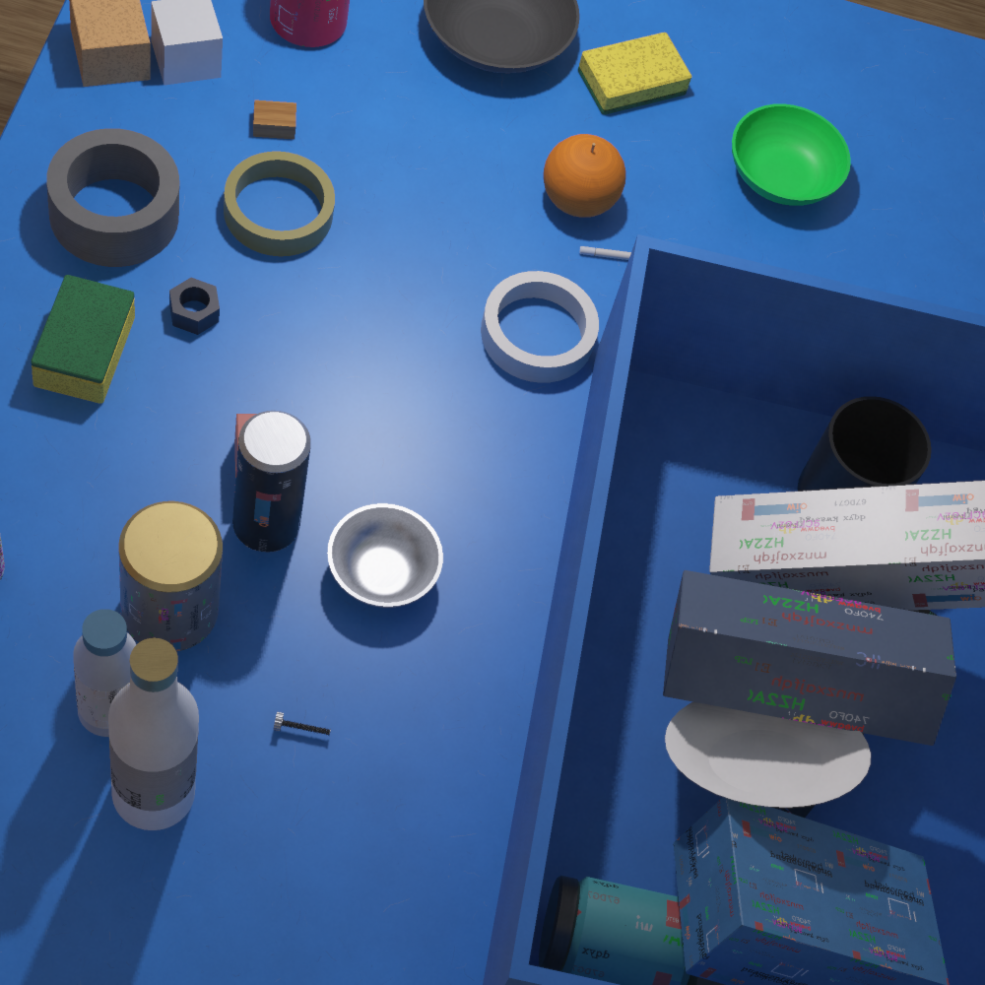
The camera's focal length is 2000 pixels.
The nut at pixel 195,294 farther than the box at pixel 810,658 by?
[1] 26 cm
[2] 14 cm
1
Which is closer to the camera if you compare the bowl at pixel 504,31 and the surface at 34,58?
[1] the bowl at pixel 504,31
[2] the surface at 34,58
1
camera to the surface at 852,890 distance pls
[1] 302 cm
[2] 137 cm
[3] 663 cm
2
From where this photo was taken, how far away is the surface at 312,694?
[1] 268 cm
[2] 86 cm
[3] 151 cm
3
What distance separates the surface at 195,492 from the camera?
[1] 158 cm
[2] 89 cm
1
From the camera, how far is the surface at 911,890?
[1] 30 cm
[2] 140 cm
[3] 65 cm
2
